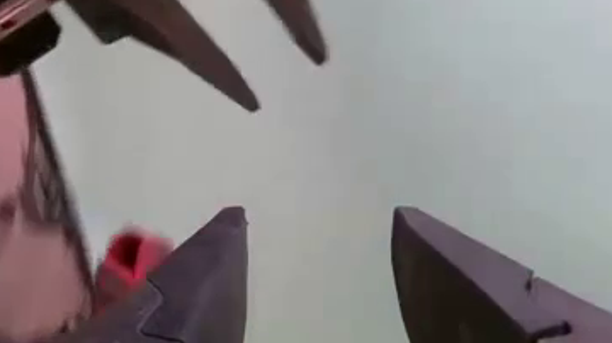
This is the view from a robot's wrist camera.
Query: Could you estimate how far point (38, 21) is from the camera?
Options: 202 millimetres | 99 millimetres | 24 millimetres | 48 millimetres
Result: 202 millimetres
Query: Could you estimate how far point (424, 320) is from the camera?
Options: 92 millimetres | 45 millimetres
Result: 92 millimetres
Query: Could you estimate how far point (432, 224) is from the camera?
Options: 284 millimetres | 98 millimetres | 199 millimetres | 140 millimetres
Result: 98 millimetres
Query: Could you estimate how far point (145, 304) is from the camera?
Options: 13 millimetres | 23 millimetres | 66 millimetres | 39 millimetres
Result: 66 millimetres
Query: Could you estimate how far point (80, 43) is from the camera?
Options: 605 millimetres | 344 millimetres
Result: 605 millimetres
Query: Could you estimate how far point (456, 331) is from the camera?
Options: 80 millimetres | 168 millimetres
Result: 80 millimetres
Query: distance camera point (12, 241)
Options: 3473 millimetres | 1617 millimetres
Result: 1617 millimetres
